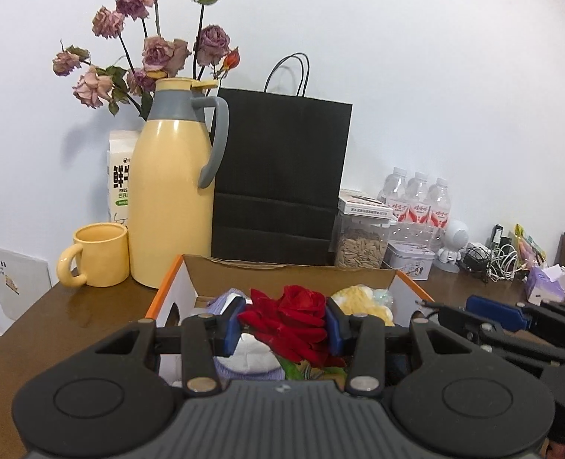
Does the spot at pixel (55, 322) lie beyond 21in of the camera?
No.

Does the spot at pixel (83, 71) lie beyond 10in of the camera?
Yes.

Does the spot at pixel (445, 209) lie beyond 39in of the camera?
No.

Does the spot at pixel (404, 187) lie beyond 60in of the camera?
No.

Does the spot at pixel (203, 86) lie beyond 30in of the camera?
No.

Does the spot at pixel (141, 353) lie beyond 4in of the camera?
No.

